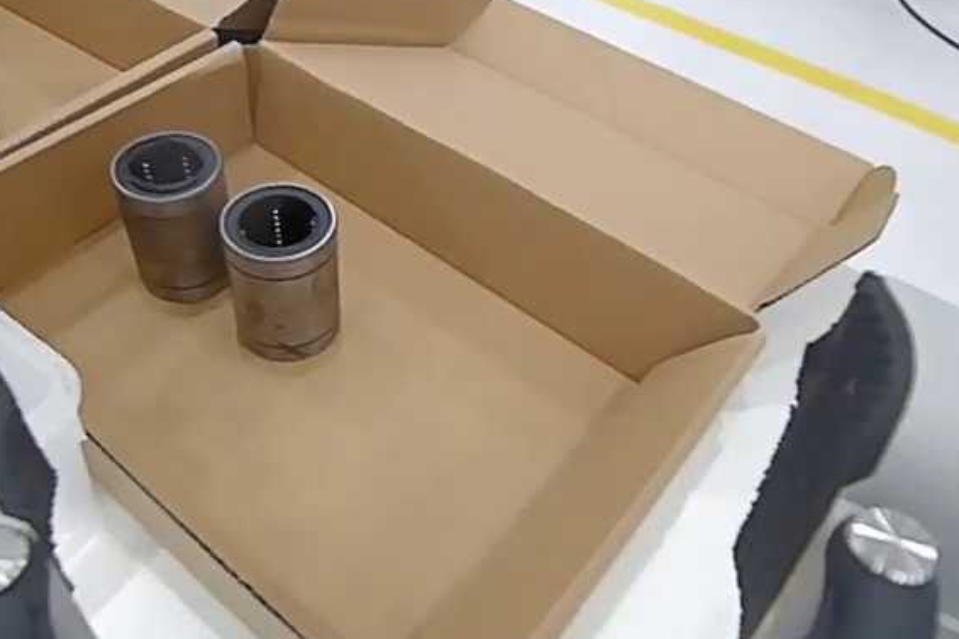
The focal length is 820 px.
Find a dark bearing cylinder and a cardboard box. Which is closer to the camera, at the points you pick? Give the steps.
Dark bearing cylinder: at (168, 180), depth ≈ 40.1 cm
Cardboard box: at (409, 504), depth ≈ 35.3 cm
Compare the depths: 35.3 < 40.1
Answer: cardboard box
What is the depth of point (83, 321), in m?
0.409
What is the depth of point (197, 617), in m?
0.320
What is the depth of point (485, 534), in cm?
34.7
